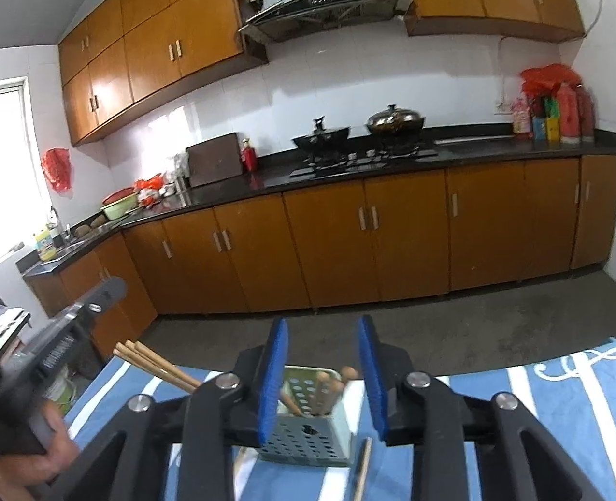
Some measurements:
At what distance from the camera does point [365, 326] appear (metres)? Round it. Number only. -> 0.1
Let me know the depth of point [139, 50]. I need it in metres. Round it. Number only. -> 1.3
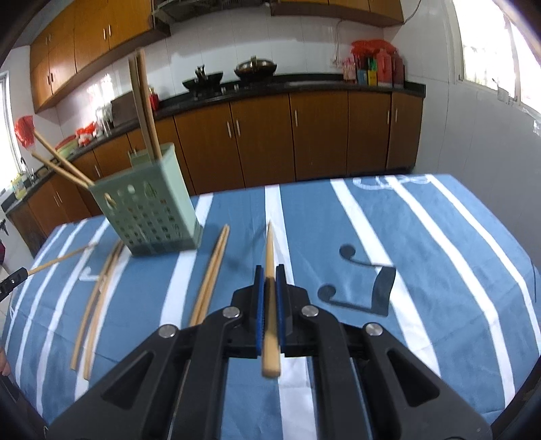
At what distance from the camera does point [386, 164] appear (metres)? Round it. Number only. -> 1.5
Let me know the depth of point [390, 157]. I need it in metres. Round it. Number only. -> 1.5
